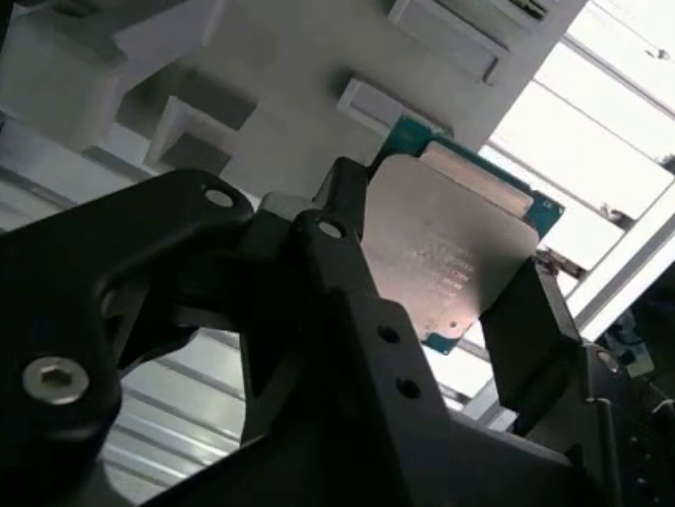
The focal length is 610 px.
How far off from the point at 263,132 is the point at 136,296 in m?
0.239

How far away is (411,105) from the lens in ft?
0.982

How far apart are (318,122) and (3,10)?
15.0 cm

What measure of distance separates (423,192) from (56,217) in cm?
7.7

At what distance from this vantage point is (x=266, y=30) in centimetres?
29.3

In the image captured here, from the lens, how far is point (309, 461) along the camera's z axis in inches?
2.82

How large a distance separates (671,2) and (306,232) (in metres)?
0.258

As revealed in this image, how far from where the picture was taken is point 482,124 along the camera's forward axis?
0.303m

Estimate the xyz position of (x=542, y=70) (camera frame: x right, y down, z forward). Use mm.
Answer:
(101, -90, 293)

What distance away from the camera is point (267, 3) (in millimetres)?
288

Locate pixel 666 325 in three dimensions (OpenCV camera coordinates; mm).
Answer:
(722, 158, 1270)

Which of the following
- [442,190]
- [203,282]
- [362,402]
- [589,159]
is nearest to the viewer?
[362,402]

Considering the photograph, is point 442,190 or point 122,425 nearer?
point 442,190

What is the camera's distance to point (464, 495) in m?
0.064

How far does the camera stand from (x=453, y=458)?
0.068m

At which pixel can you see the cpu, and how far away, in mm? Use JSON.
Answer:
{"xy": [447, 246], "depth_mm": 143}

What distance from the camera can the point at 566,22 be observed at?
0.897 feet

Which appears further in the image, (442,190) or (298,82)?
(298,82)
